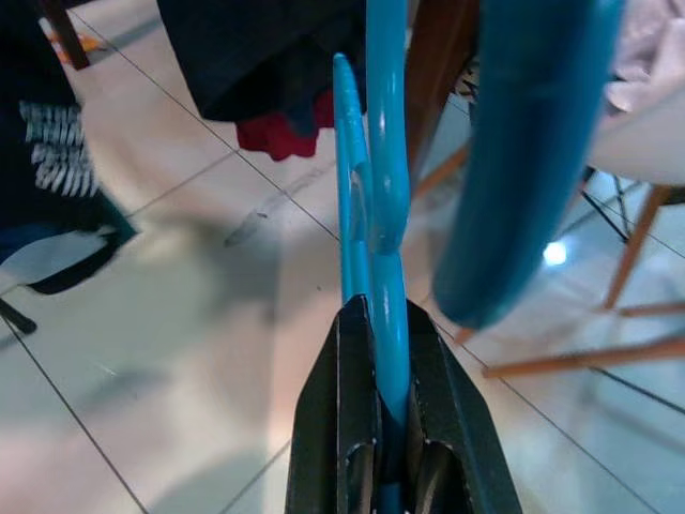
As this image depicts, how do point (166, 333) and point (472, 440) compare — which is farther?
point (166, 333)

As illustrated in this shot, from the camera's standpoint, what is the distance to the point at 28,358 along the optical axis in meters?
0.82

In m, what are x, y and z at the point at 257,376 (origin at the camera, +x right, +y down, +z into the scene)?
(-0.165, 0.244, 0.843)

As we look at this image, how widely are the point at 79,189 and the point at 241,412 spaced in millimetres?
502

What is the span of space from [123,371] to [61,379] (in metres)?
0.11

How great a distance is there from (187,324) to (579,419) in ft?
2.63

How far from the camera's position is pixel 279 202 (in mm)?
1079

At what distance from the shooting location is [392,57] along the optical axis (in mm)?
81

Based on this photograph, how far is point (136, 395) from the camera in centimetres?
80.8

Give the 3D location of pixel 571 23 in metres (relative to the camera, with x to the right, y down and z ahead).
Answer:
(0.032, -0.032, 0.061)

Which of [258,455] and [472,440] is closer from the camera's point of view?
[472,440]

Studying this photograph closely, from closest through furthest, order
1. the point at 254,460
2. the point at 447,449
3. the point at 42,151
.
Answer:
the point at 447,449 → the point at 42,151 → the point at 254,460

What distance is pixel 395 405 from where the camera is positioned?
0.07m

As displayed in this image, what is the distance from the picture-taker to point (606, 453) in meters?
0.81

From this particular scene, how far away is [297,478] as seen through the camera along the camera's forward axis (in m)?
0.06

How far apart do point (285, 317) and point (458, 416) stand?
2.854ft

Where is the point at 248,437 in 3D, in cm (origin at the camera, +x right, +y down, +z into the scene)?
(-17.0, 34.0, 78.8)

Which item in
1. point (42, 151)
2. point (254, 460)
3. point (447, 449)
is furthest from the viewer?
point (254, 460)

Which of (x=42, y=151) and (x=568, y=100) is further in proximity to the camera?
(x=42, y=151)

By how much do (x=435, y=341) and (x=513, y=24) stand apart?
5.3cm

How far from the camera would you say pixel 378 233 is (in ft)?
0.25

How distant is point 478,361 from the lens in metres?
0.90
